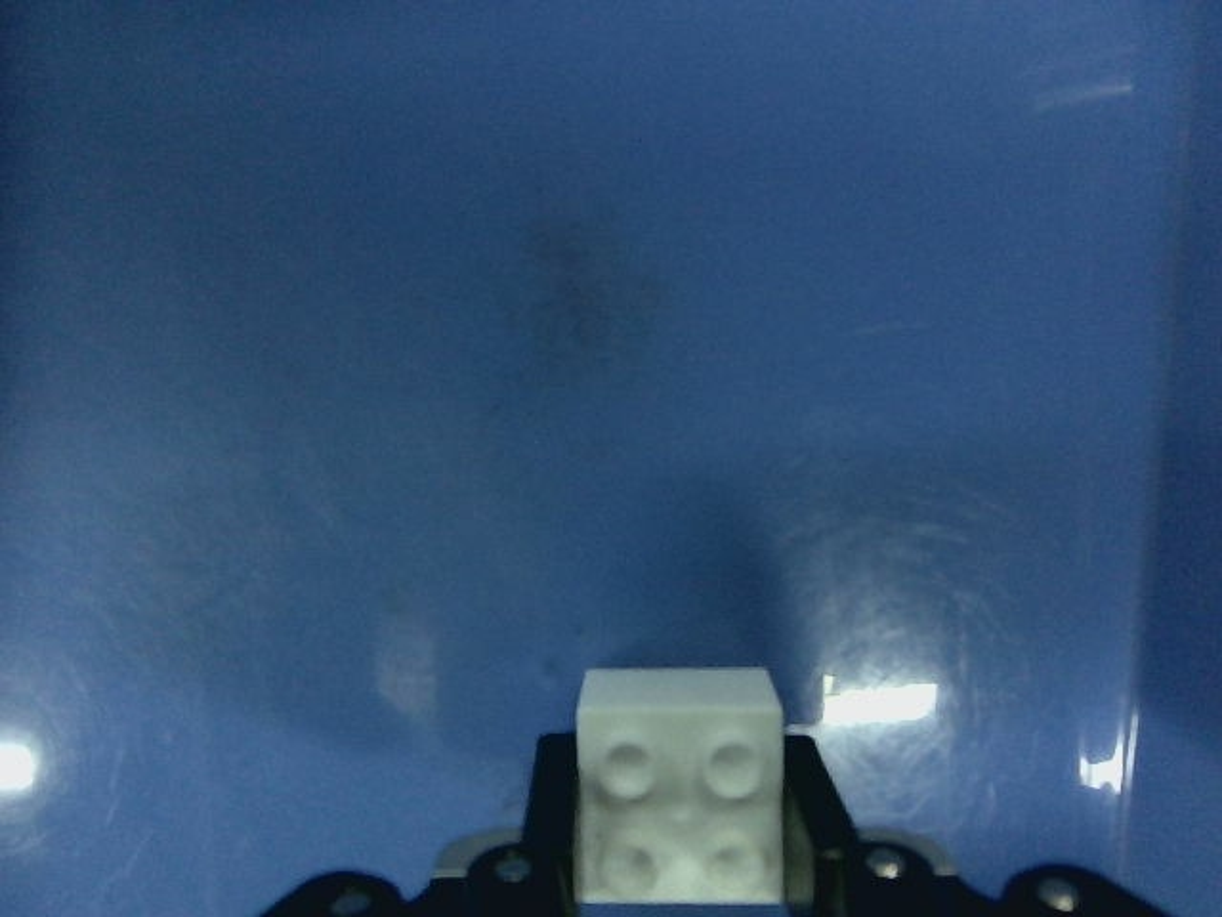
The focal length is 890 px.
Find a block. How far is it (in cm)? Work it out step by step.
Pixel: (680, 765)
Edges: (581, 786), (779, 786)
Apparent size = 779 - 581 = 198 px
Real size ≈ 3.1 cm
Depth = focal length × real size / apparent size = 890 × 3.1 / 198 = 13.9 cm
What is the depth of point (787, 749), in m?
0.148
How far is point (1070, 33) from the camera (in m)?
0.157
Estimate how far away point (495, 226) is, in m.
0.155
